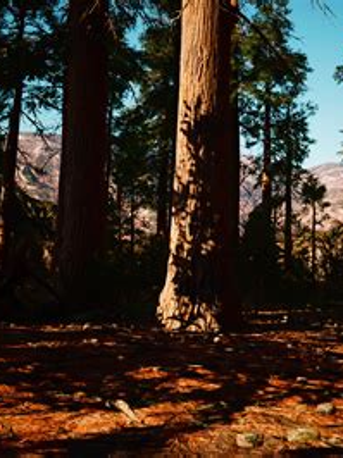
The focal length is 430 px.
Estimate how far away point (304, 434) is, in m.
2.916
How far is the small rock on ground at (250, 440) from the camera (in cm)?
282.8
